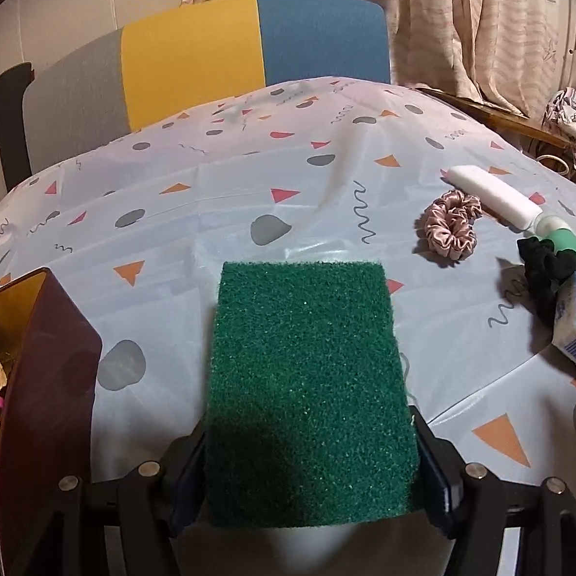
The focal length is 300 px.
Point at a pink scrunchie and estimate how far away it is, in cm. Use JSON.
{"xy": [452, 223], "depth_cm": 19.7}
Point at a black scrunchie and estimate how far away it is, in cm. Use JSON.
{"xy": [547, 269], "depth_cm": 14.0}
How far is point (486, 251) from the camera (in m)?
0.196
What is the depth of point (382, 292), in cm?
11.6
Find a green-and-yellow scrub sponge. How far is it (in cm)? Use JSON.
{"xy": [306, 388], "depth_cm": 9.3}
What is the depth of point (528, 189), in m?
0.265
